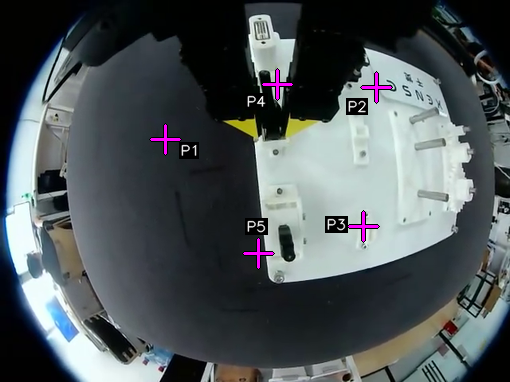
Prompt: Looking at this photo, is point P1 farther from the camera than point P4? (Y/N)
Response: Y

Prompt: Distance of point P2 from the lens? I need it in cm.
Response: 12.1 centimetres

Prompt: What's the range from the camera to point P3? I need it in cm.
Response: 13.2 centimetres

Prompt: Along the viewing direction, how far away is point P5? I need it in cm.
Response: 15.6 centimetres

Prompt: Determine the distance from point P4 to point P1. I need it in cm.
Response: 12.5 centimetres

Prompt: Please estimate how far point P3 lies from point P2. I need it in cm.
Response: 14.7 centimetres

